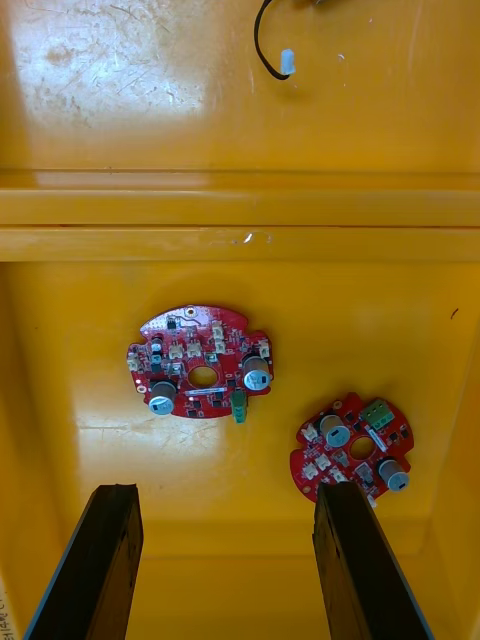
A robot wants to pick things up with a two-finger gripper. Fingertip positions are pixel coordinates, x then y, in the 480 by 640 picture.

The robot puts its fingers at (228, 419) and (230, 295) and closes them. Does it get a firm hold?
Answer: Yes

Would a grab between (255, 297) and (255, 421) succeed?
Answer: Yes

